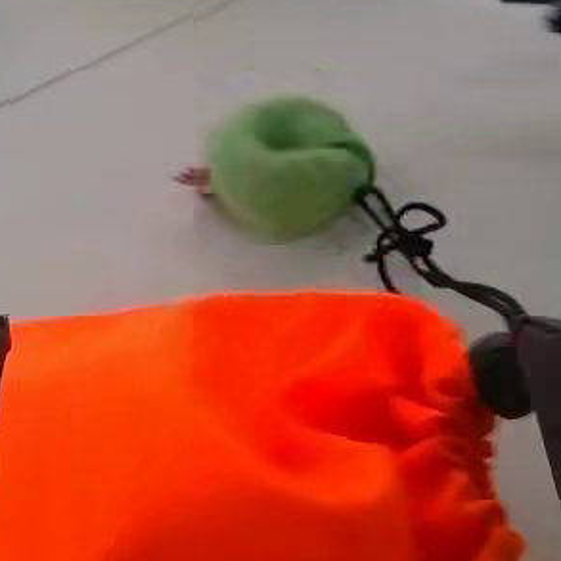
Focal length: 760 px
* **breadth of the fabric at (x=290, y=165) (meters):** 0.05
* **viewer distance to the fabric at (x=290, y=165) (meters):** 0.23
